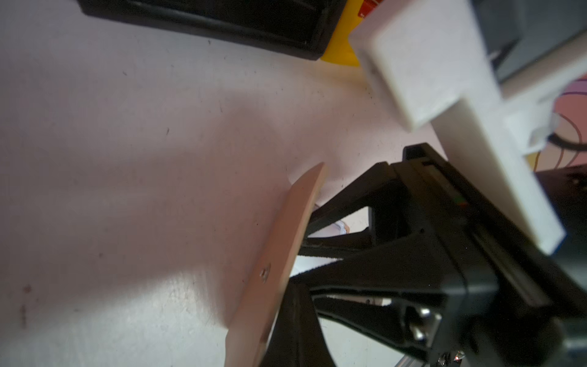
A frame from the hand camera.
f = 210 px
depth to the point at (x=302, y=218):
3.7 in
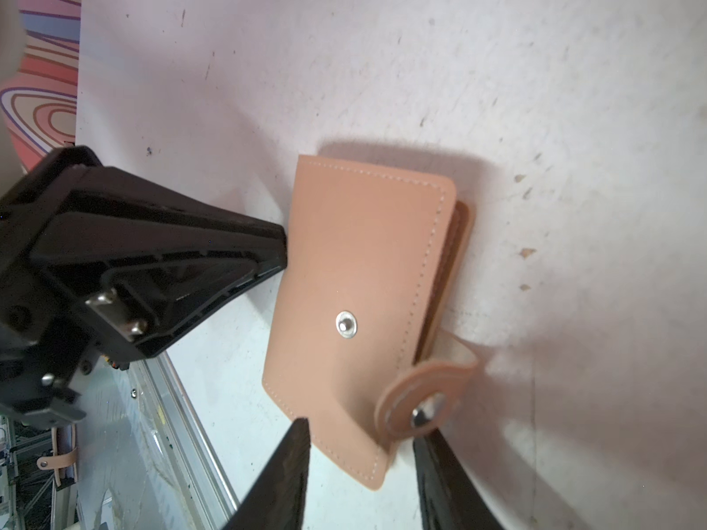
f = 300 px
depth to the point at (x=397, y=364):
3.7 in
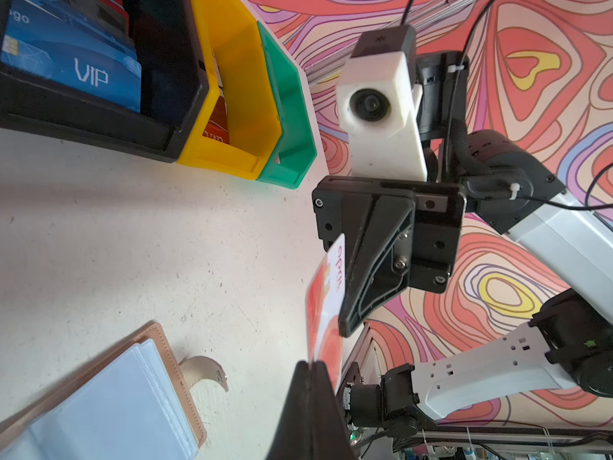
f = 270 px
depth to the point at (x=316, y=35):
27.5 in
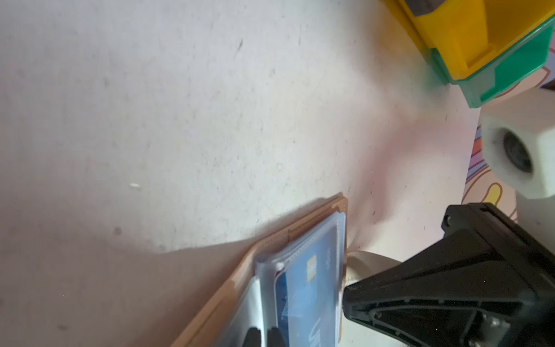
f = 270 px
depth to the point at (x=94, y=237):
2.5 in
